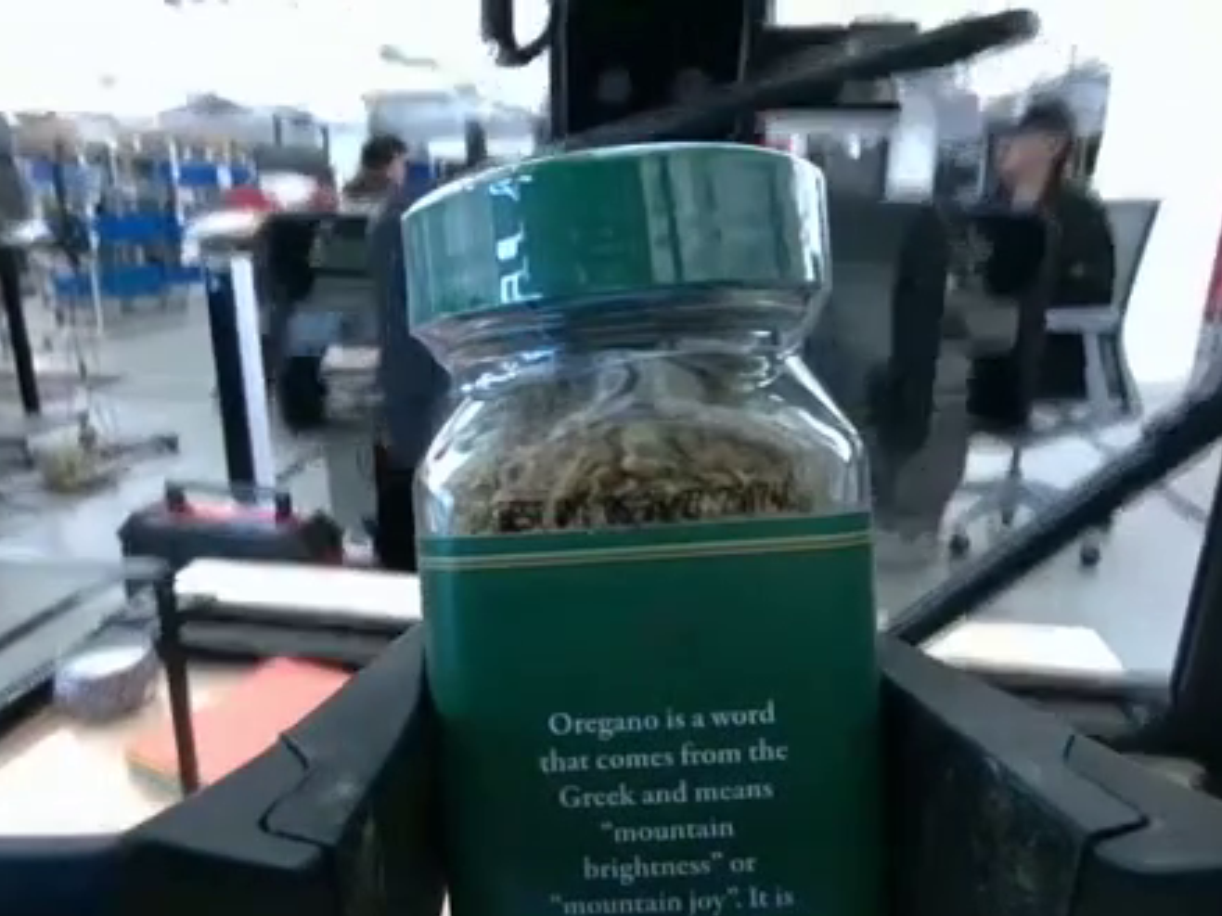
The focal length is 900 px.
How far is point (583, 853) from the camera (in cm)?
8.1
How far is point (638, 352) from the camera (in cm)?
8.3
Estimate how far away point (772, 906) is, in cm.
8.1
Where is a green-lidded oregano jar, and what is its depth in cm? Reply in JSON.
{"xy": [633, 558], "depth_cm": 7.9}
